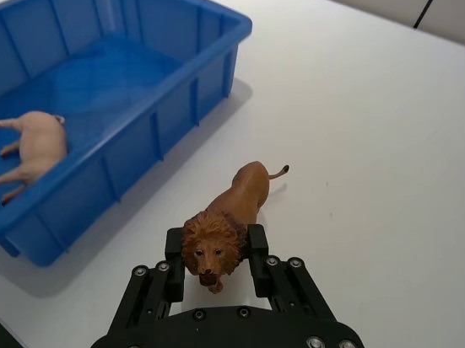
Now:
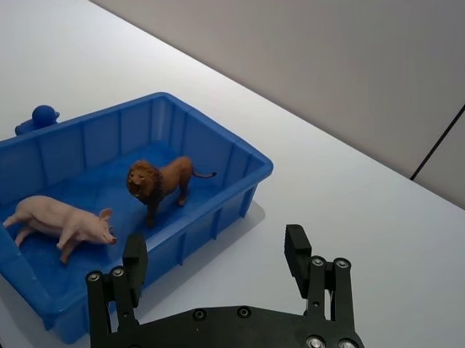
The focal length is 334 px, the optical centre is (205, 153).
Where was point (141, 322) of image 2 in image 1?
[126, 228]
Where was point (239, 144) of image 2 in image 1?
[205, 6]
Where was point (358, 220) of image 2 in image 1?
[360, 79]
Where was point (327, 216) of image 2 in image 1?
[324, 81]
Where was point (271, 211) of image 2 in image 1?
[259, 86]
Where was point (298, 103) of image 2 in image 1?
out of view
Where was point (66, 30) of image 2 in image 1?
out of view
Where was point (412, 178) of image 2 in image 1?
[415, 26]
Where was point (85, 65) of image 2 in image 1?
out of view
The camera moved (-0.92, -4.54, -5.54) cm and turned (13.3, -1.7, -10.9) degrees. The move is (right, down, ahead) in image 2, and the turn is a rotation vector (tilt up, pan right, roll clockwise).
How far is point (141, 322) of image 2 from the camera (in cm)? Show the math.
Same point in image 1: (126, 228)
Lens distortion: small
Corrected for the turn = (126, 228) rotated by (-13.3, 1.7, 10.9) degrees = (109, 297)
Parallax in x = 109 − 141 = -32 px
Pixels from centre = 109 − 205 = -96 px
Depth = (focal length × move right − pixels from centre × move ahead) / parallax = (334 × (-0.92) − (-96) × (-5.54)) / (-32) = (-307.28 − 531.84) / (-32) = -839.12 / (-32) = 26.2 cm
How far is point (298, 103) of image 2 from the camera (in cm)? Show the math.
Same point in image 1: out of view, so can't triangulate
Estimated depth ≈ 57.6 cm
